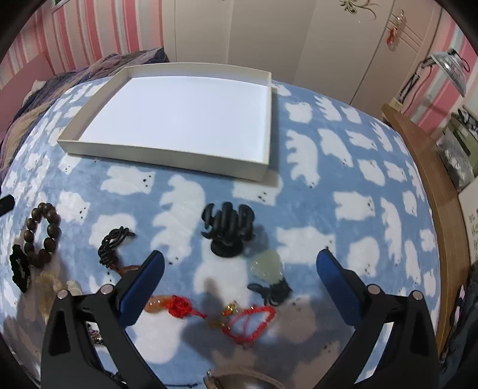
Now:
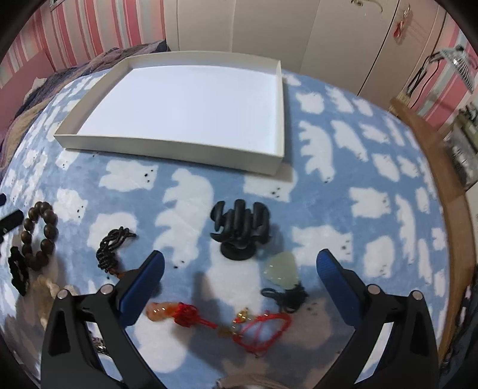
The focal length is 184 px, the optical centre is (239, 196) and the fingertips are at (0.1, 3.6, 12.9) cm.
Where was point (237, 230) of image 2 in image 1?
[225, 230]
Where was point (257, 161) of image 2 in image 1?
[245, 168]
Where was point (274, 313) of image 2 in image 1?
[260, 306]
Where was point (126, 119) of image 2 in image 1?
[126, 127]
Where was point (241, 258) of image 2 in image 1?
[229, 256]
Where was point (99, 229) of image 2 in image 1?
[101, 228]
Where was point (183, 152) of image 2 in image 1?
[178, 160]
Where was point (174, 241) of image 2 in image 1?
[170, 240]
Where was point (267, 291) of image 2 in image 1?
[254, 286]
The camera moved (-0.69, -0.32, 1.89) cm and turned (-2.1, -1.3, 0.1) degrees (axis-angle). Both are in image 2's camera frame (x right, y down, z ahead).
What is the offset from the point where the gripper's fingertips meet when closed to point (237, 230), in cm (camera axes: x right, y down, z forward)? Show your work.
Same point in image 1: (225, 230)
Lens distortion: small
Without the rotation = (225, 230) rotated by (2.1, 1.3, -0.1) degrees = (229, 223)
Shift in x = 229 - 237 = -8 px, too small to triangulate
Estimated depth ≈ 12.5 cm
Right of the camera = (x - centre x) × depth / focal length = (237 - 239) × 12.5 / 184 = -0.1 cm
Down from the camera = (y - centre y) × depth / focal length = (230 - 196) × 12.5 / 184 = 2.3 cm
From the fingertips = (right, down, depth) - fingertips = (-0.1, 2.3, 12.5) - (0.1, 3.6, 12.9) = (-0.2, -1.3, -0.4) cm
Between the fingers? maybe
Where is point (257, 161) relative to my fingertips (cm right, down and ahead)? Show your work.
Same point in image 1: (245, 168)
Lens distortion: small
Without the rotation = (245, 168) rotated by (2.1, 1.3, -0.1) degrees = (249, 161)
Shift in x = 249 - 257 = -8 px, too small to triangulate
Estimated depth ≈ 17.8 cm
Right of the camera = (x - centre x) × depth / focal length = (257 - 239) × 17.8 / 184 = 1.7 cm
Down from the camera = (y - centre y) × depth / focal length = (161 - 196) × 17.8 / 184 = -3.4 cm
From the fingertips = (right, down, depth) - fingertips = (1.7, -3.4, 17.8) - (0.1, 3.6, 12.9) = (1.6, -7.0, 4.9) cm
Between the fingers? no
